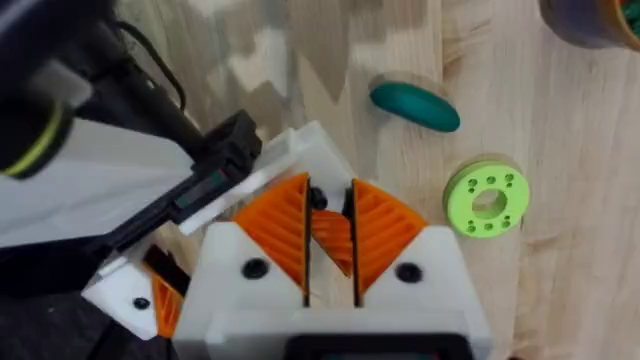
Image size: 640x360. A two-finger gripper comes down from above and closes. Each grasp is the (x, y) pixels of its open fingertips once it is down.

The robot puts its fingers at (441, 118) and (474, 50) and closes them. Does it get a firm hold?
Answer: No

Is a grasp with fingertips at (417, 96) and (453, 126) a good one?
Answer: No

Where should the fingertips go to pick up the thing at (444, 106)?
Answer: [[401, 127], [427, 77]]

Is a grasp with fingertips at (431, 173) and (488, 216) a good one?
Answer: No

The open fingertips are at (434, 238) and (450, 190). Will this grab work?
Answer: No

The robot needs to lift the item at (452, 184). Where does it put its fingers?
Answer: [[443, 227], [481, 196]]

